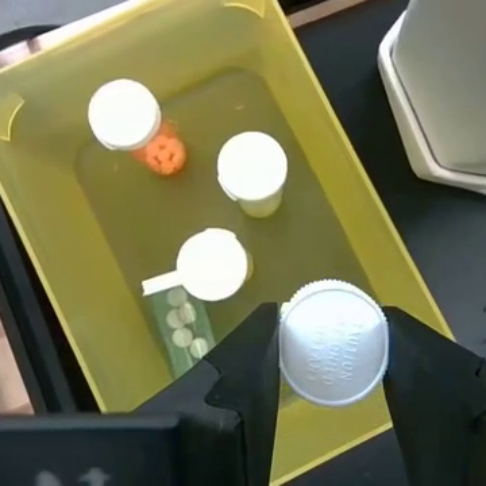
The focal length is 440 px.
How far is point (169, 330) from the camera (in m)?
0.23
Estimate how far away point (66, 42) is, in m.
0.18
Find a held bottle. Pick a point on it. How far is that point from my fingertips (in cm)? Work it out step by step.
Where the fingertips would meet: pixel (332, 323), depth: about 11.0 cm
Held bottle: pixel (335, 343), depth: about 9.2 cm
Ahead = object depth - fingertip depth = 9.2 - 11.0 = -1.8 cm
Right of the fingertips: about -0.1 cm
Down from the fingertips: about 0.1 cm
Total distance = sqrt(ahead^2 + right^2 + down^2) = sqrt((-1.8)^2 + (-0.1)^2 + 0.1^2) = 1.8 cm
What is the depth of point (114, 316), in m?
0.21
